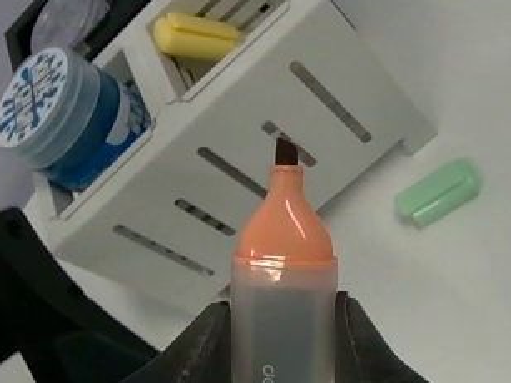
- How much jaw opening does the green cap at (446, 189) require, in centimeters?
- Somewhere near 2 cm.
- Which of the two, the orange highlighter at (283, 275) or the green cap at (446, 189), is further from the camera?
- The green cap is more distant.
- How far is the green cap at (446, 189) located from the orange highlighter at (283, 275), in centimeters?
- About 23 cm, straight-line.
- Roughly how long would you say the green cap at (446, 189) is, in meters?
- around 0.05 m
